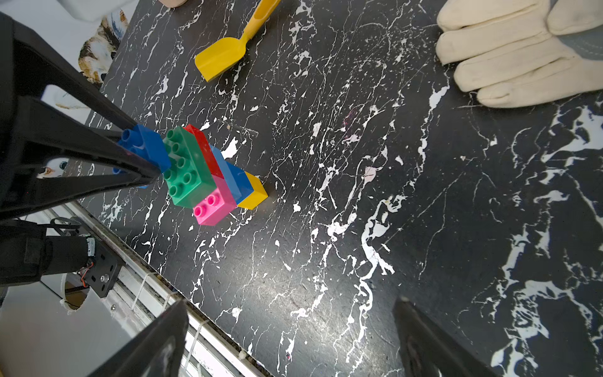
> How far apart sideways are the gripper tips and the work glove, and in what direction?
22.3 cm to the right
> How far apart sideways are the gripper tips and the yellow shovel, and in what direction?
11.9 cm to the left
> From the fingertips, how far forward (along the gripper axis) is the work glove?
17.4 cm
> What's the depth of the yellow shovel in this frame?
35.9 cm
